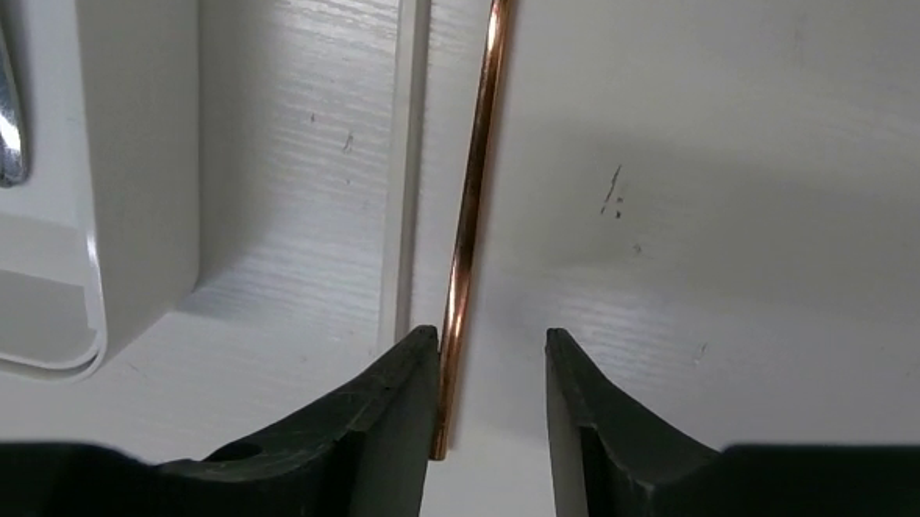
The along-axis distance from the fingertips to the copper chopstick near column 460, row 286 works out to 1 inch.
